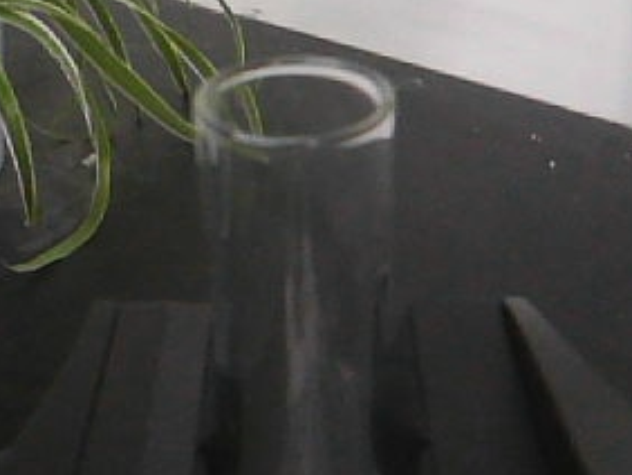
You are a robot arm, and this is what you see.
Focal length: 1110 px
**Question:** is the spot at (x=417, y=231) nearer to camera compared to the spot at (x=595, y=25)
**Answer:** Yep

**Question:** If you measured from the camera, how much farther would the spot at (x=113, y=77) be than the spot at (x=491, y=348) (mm)? Leave out the unit.
**Answer:** 650

**Question:** Give the depth of the spot at (x=617, y=227) relative to the camera. [mm] Leave out the unit.
**Answer:** 665

**Question:** I'd like the distance from the camera to the spot at (x=160, y=148). [mm] Leave out the unit.
**Answer:** 762

**Question:** Give the depth of the spot at (x=514, y=45) relative to the camera. [mm] Leave out the unit.
**Answer:** 815

**Question:** Find the real distance, not the image one, between the spot at (x=617, y=227) and the spot at (x=595, y=25). [mm] Leave out the unit.
**Answer:** 174

